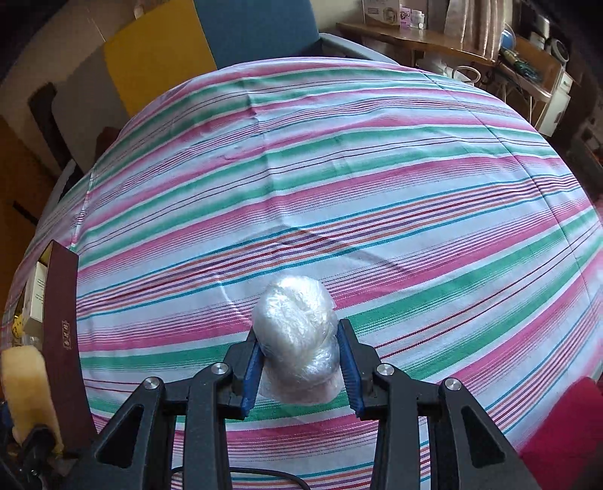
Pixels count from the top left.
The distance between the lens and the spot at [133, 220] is 0.225 metres.
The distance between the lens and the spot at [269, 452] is 0.114 metres.
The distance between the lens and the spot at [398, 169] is 0.196 metres.
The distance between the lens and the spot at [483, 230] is 0.157 metres.
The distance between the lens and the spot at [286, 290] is 0.105 metres.
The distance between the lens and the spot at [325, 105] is 0.257 metres.
